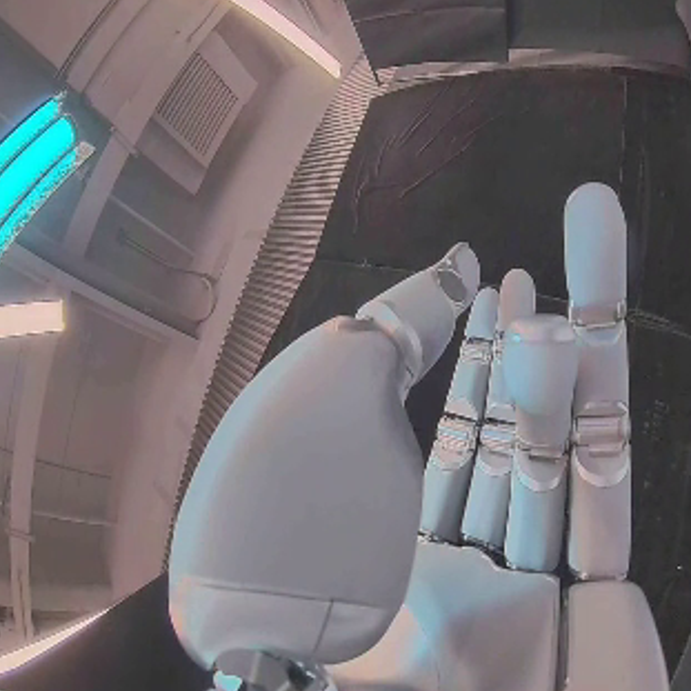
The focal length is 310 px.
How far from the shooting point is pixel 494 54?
0.86 meters

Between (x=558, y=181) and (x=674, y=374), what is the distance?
534 millimetres

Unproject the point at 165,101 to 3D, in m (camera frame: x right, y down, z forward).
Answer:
(-1.166, -1.201, 1.521)

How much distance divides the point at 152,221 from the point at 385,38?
1508 millimetres

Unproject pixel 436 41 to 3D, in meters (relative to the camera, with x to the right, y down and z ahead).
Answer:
(0.318, -0.996, 0.959)

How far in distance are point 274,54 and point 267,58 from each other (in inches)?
2.46

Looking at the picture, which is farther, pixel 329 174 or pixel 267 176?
pixel 267 176

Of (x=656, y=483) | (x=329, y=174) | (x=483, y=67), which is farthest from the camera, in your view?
(x=329, y=174)

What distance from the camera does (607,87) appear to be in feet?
1.99

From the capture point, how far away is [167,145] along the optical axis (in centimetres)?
159.1

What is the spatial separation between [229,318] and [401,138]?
1166 mm

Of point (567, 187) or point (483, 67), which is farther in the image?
point (483, 67)

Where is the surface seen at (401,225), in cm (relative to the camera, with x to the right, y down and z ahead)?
(18.5, -33.6, 100.5)

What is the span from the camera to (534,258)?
0.69m

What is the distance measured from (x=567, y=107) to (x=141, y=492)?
258.4 centimetres

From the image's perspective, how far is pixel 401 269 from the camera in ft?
3.14

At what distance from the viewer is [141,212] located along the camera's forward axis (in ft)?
5.20

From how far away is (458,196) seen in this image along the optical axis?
2.890ft

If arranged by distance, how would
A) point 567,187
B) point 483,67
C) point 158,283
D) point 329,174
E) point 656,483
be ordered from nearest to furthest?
1. point 656,483
2. point 567,187
3. point 483,67
4. point 329,174
5. point 158,283

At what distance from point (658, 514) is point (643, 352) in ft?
1.07

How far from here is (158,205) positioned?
163.9cm

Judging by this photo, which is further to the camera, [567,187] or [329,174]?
[329,174]

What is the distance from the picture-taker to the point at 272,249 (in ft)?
5.01
